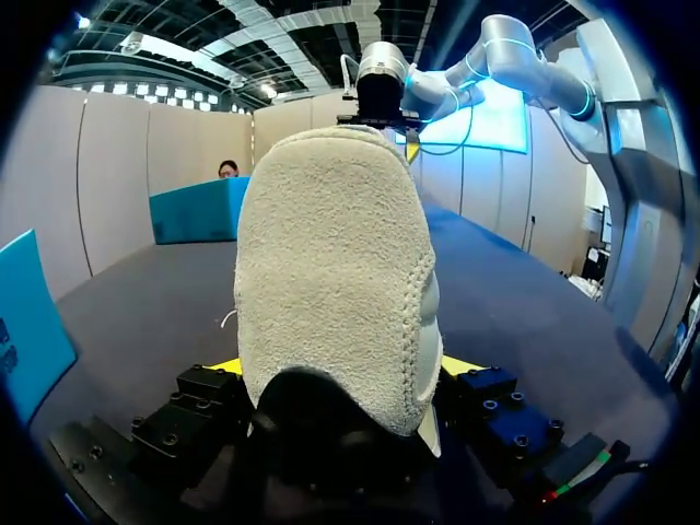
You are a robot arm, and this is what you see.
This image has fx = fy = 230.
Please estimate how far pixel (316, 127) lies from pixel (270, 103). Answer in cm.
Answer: 287.2 cm
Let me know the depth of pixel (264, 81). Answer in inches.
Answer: 131.1 in
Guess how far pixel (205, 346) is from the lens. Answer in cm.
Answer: 16.0 cm
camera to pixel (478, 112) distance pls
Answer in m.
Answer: 1.186 m
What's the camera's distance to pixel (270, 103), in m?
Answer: 3.816 m
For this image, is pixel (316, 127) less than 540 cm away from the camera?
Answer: yes
